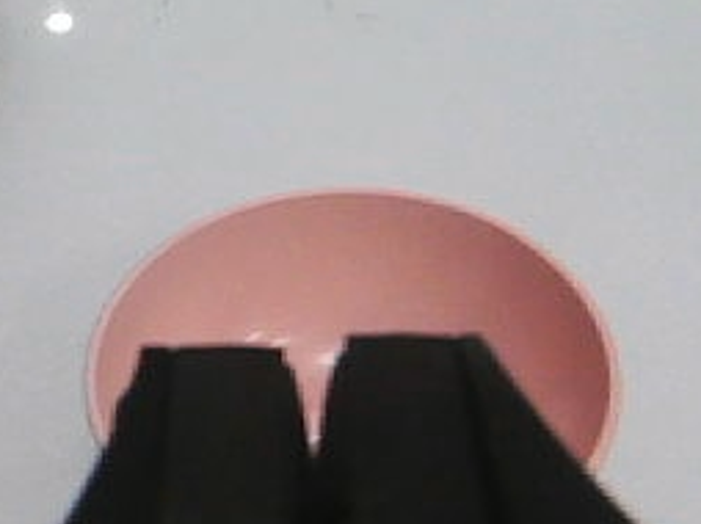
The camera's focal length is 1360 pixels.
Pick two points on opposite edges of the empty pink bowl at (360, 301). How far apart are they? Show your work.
Actual span ≈ 13.1 cm
Edges: (106, 307), (607, 335)
Apparent span = √((607 − 106)² + (335 − 307)²) = 502 px
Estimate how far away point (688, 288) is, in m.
0.448
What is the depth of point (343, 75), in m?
0.560
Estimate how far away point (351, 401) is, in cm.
10.5
